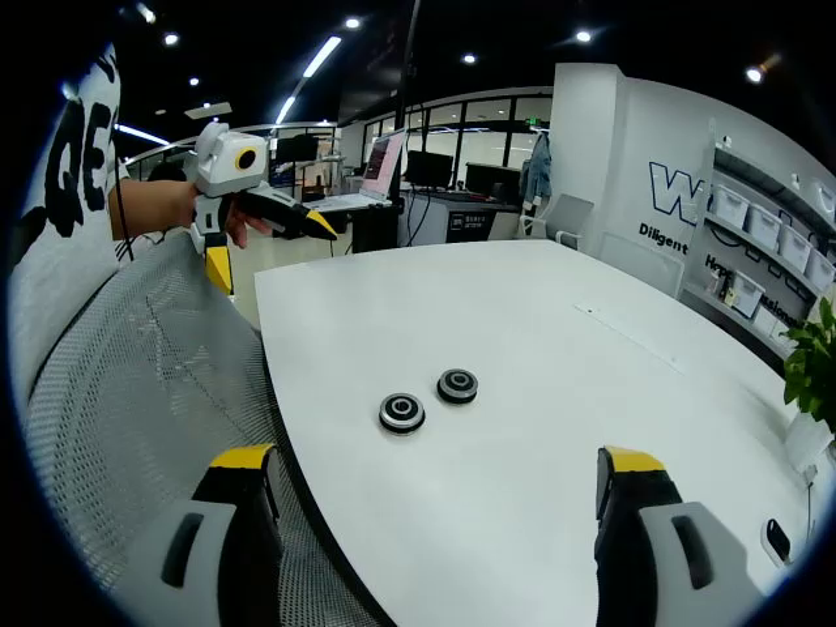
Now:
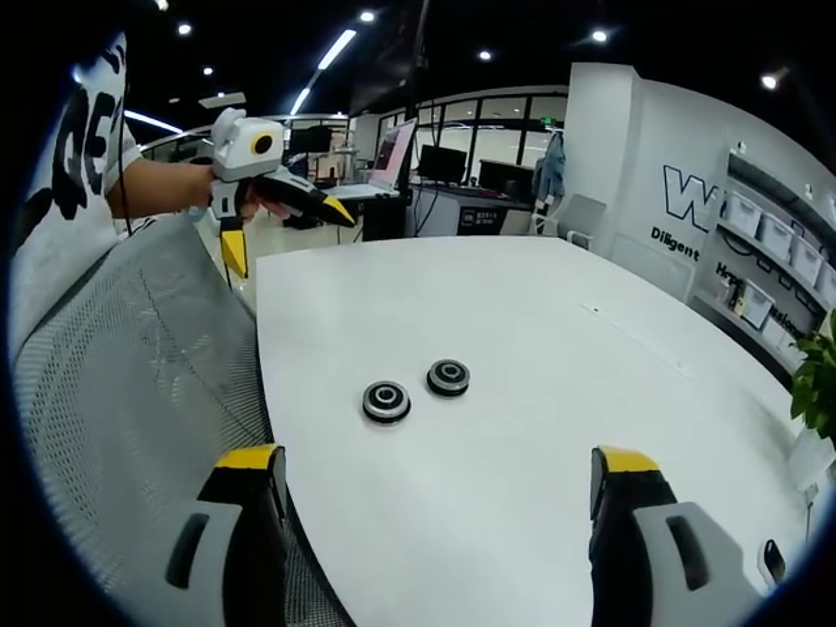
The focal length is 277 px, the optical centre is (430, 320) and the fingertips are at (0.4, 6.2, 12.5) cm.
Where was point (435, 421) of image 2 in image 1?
[448, 429]
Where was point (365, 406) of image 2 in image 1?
[382, 418]
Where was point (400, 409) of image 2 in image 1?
[415, 419]
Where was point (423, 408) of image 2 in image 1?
[436, 417]
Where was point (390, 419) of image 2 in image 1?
[406, 429]
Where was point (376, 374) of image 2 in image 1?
[391, 386]
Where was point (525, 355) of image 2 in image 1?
[527, 360]
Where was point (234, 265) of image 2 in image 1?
[220, 282]
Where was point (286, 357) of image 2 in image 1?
[296, 372]
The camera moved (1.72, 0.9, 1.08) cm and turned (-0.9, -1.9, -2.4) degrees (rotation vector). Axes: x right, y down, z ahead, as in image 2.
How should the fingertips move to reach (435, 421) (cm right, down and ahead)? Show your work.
Match in image 1: (448, 429)
Lens distortion: small
Without the rotation = (448, 429) rotated by (0.9, 1.9, 2.4) degrees = (453, 425)
Parallax in x = 453 − 435 = 18 px
Pixels from centre = 453 − 430 = 23 px
Depth = (focal length × move right − pixels from centre × move ahead) ÷ parallax = (277 × 1.72 − 23 × 1.08) ÷ 18 = (476.44 − 24.84) ÷ 18 = 451.6 ÷ 18 = 25.1 cm
Right of the camera ≈ 0.5 cm
Down from the camera ≈ 9.6 cm
Offset = (right, down, depth) − fingertips = (0.5, 9.6, 25.1) − (0.4, 6.2, 12.5) = (0.1, 3.4, 12.6) cm
Between the fingers? no
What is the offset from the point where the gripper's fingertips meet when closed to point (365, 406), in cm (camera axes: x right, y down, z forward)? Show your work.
Match in image 1: (382, 418)
Lens distortion: small
Without the rotation = (382, 418) rotated by (0.9, 1.9, 2.4) degrees = (388, 411)
Parallax in x = 388 − 365 = 23 px
Pixels from centre = 388 − 430 = -42 px
Depth = (focal length × move right − pixels from centre × move ahead) ÷ parallax = (277 × 1.72 − (-42) × 1.08) ÷ 23 = (476.44 − (-45.36)) ÷ 23 = 521.8 ÷ 23 = 22.7 cm
Right of the camera ≈ -5.7 cm
Down from the camera ≈ 7.5 cm
Offset = (right, down, depth) − fingertips = (-5.7, 7.5, 22.7) − (0.4, 6.2, 12.5) = (-6.1, 1.3, 10.2) cm
Between the fingers? no
